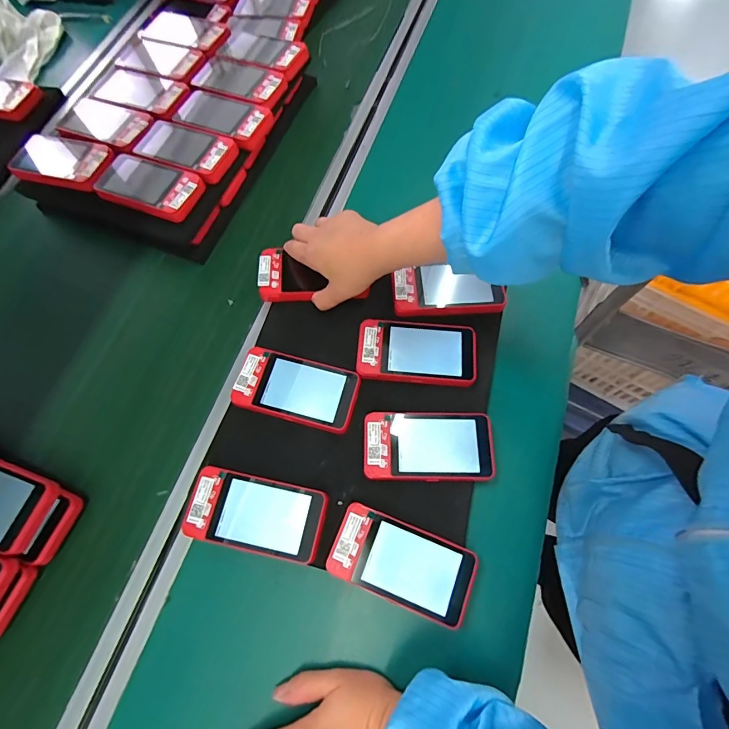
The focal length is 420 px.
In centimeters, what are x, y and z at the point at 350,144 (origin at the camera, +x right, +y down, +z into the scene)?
(-1.9, -29.3, 55.7)

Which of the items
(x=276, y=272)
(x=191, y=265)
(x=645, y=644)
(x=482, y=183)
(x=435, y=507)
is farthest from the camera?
(x=191, y=265)

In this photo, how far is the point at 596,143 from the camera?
0.22 metres

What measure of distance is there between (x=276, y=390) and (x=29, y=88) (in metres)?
0.58

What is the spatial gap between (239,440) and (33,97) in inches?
23.29

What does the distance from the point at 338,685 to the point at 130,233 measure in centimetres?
51.1

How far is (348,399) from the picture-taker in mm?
412

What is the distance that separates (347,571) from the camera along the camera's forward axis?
1.149ft

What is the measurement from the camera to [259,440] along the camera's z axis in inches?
16.12

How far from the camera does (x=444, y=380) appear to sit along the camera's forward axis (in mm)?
417

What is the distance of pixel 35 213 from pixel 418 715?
68.0 centimetres

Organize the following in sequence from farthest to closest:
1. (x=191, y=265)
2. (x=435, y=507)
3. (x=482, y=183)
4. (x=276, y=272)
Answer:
(x=191, y=265)
(x=276, y=272)
(x=435, y=507)
(x=482, y=183)

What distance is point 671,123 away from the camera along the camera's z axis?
18.9 centimetres

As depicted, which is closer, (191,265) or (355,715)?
(355,715)

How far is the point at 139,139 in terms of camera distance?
1.657 feet

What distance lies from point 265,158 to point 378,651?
0.58m

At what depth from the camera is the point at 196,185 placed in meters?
0.48

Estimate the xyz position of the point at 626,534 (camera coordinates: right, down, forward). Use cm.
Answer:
(21.3, 13.8, 33.9)

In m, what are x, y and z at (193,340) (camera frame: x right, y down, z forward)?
(-0.200, -0.028, 0.486)

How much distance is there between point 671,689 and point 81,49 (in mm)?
1086

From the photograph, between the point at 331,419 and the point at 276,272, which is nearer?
the point at 331,419

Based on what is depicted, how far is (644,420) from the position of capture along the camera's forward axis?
1.261 feet
